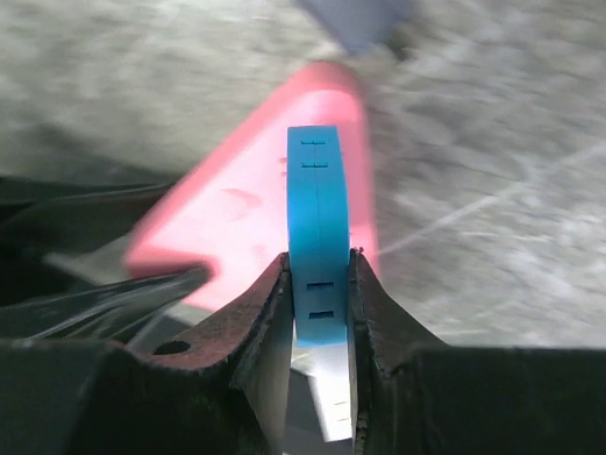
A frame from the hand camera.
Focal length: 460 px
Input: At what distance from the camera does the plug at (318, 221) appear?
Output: approximately 118 mm
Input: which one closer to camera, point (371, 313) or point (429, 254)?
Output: point (371, 313)
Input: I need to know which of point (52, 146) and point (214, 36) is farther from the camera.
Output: point (52, 146)
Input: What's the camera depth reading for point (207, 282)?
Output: approximately 217 mm
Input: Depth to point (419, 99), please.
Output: approximately 192 mm
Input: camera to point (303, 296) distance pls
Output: approximately 105 mm
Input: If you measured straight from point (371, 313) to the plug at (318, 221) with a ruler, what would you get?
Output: approximately 33 mm
